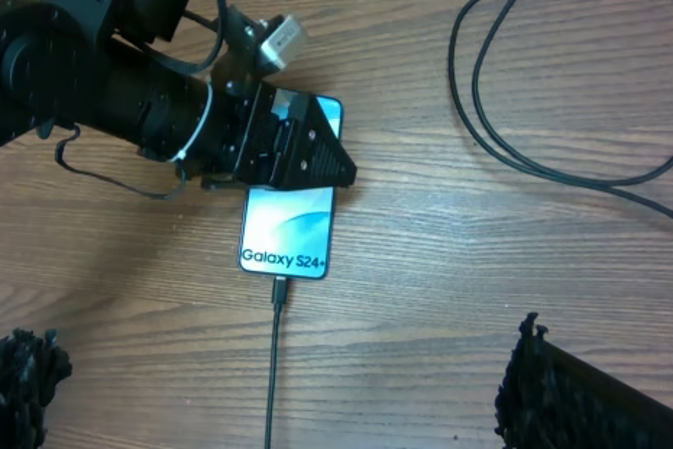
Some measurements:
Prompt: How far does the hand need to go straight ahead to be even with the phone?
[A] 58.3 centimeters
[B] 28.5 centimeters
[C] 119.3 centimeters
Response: B

